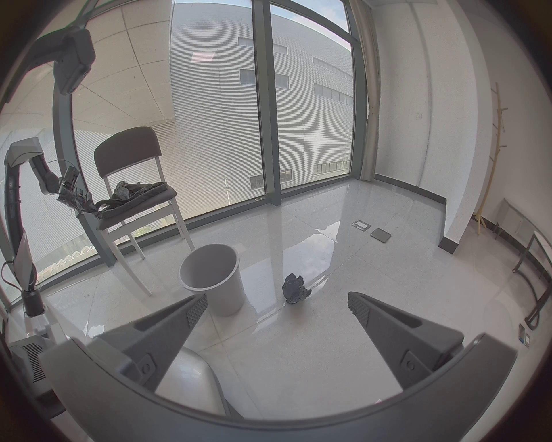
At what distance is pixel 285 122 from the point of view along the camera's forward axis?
1.208 metres

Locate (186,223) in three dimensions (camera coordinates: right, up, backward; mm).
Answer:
(-700, -20, -1058)

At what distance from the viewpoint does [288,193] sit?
1479 mm

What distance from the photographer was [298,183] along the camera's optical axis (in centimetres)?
160.4

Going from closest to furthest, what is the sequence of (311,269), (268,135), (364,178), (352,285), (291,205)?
(352,285), (311,269), (268,135), (291,205), (364,178)

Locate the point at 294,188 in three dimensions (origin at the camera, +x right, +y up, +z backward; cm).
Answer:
(20.5, 35.2, -155.7)

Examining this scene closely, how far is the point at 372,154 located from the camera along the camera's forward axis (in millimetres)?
1687

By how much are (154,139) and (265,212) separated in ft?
3.158

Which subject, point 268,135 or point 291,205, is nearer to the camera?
point 268,135

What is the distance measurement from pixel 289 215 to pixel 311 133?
37.20 inches

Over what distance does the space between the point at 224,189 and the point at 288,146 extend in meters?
0.721

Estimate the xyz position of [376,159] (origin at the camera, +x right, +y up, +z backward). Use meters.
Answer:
(1.397, 0.853, -1.734)

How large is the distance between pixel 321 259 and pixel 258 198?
820 mm

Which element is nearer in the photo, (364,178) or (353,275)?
(353,275)

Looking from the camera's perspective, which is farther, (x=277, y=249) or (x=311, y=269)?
(x=277, y=249)

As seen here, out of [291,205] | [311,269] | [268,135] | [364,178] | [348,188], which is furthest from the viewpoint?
[364,178]

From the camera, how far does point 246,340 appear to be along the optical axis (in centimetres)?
45.2

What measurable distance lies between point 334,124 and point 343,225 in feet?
4.307

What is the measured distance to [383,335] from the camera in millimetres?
53

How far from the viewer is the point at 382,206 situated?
1.258 m

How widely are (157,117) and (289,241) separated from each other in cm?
122.5

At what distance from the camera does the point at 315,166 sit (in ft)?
5.412

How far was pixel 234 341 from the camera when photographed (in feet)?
1.468
